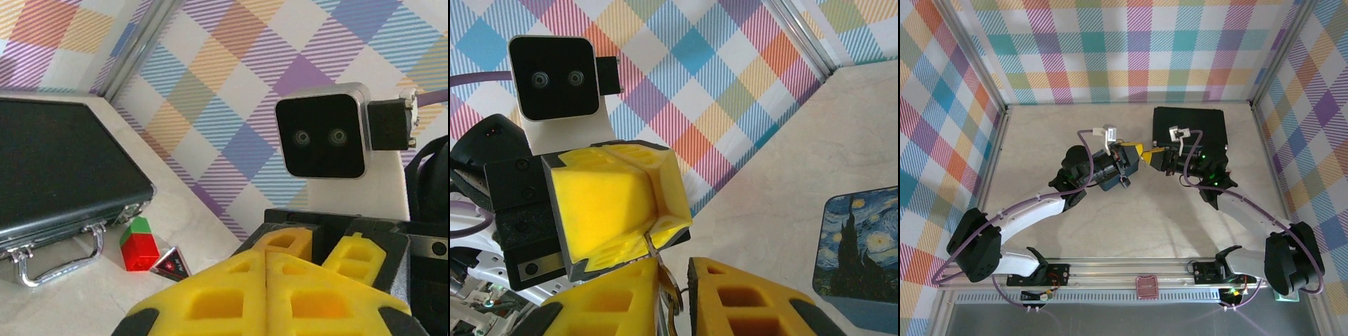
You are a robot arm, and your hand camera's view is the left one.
**Question:** Okay, and how long is the blocks at pixel [140, 251] in mm?
**Answer:** around 63 mm

**Question:** What's the minimum gripper opening that fits around the blocks at pixel [140, 251] in mm?
**Answer:** I'd estimate 44 mm.

**Question:** How far into the scene is the blocks at pixel [140, 251], counting from the camera in mm?
**Answer:** The camera is 455 mm from the blocks at pixel [140, 251].

